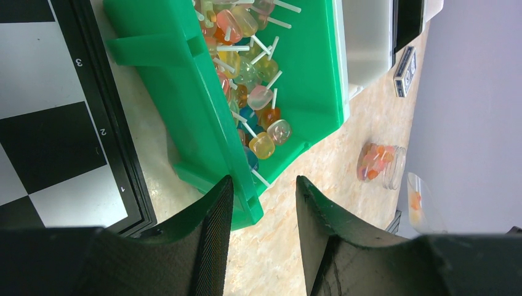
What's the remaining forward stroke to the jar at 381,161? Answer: about 0.211 meters
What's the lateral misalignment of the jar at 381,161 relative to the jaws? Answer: right 0.211 meters
